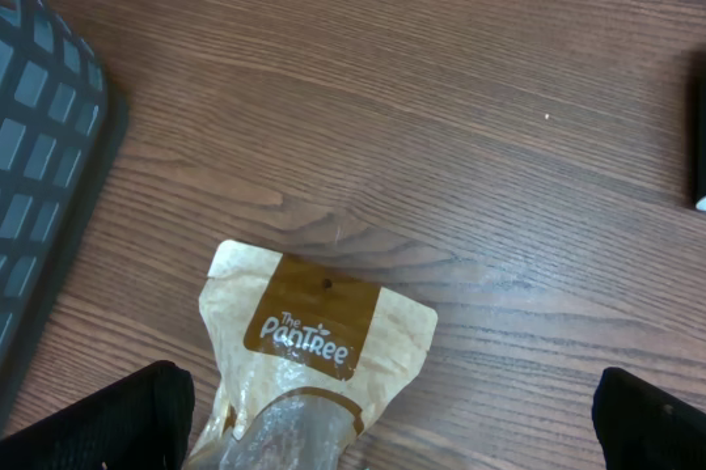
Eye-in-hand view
> what sideways move puts the gripper in line with the packet at (322, 338) (inches)?
left: 1.5 in
> Along the viewing direction, how far away is the packet at (322, 338) (inches)?
9.9 in
